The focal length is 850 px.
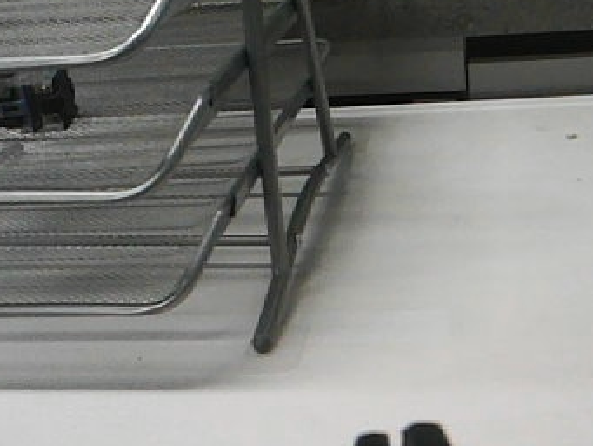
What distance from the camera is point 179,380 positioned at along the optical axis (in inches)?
17.27

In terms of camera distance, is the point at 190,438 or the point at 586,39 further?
the point at 586,39

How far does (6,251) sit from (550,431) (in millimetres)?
372

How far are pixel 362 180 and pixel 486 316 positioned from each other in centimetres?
19.8

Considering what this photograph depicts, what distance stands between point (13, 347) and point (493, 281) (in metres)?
0.268

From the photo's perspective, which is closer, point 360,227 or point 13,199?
point 13,199

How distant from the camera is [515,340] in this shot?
1.395 ft

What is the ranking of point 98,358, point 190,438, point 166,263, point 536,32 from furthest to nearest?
point 536,32
point 166,263
point 98,358
point 190,438

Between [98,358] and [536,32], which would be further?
[536,32]

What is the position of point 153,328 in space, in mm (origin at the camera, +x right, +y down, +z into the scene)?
(-78, 59, 485)

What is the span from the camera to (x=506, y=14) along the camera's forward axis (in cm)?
68.8

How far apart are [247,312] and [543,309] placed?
0.164m

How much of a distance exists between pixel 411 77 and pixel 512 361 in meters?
0.378

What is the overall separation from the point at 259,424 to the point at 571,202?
0.877ft

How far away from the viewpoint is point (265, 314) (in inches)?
18.22

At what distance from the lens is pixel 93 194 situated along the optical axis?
0.398 meters

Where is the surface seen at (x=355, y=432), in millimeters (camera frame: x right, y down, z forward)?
(27, 95, 385)

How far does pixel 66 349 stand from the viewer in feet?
1.571

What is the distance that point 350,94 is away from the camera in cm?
75.6

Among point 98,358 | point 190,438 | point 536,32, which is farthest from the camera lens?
point 536,32

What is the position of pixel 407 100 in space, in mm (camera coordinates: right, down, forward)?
(97, -107, 749)

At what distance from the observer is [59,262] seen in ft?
1.825

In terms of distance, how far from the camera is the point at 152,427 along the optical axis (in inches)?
16.14
